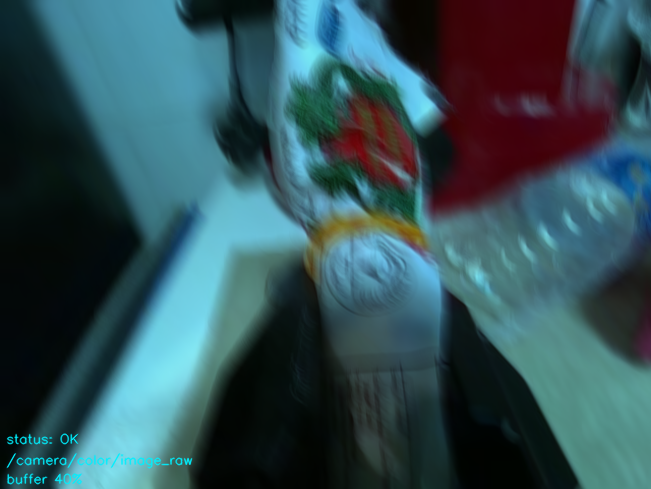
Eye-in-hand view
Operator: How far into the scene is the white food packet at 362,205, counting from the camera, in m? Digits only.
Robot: 0.084
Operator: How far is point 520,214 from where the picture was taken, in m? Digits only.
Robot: 0.201
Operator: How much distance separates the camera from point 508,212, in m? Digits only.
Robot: 0.205
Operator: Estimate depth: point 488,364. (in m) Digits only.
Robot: 0.066
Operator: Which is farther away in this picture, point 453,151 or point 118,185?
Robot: point 118,185
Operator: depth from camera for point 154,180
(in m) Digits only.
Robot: 0.499
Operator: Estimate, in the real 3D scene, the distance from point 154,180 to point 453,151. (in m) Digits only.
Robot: 0.374
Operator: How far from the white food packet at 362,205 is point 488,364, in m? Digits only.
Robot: 0.037
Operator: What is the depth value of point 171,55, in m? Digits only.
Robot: 0.414
